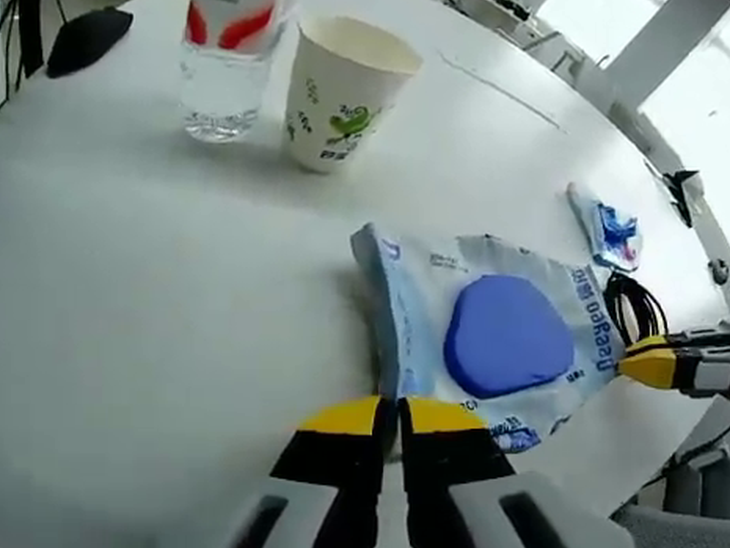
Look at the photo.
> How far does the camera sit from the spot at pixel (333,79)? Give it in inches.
roughly 5.4 inches
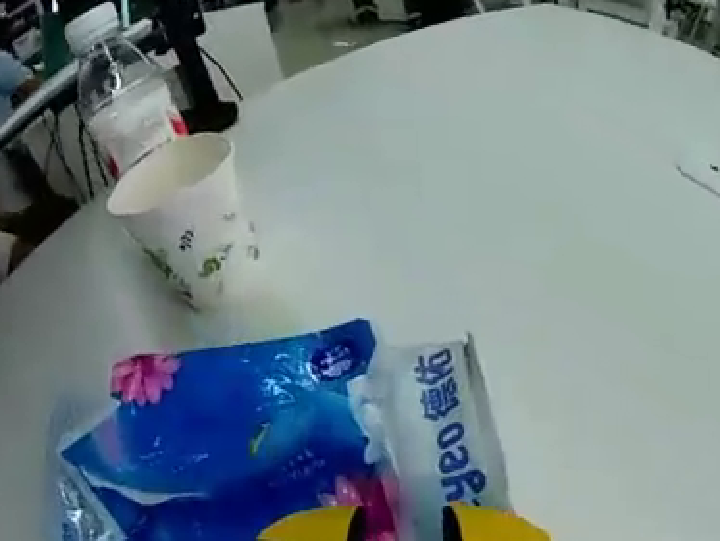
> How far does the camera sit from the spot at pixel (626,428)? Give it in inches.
roughly 5.2 inches
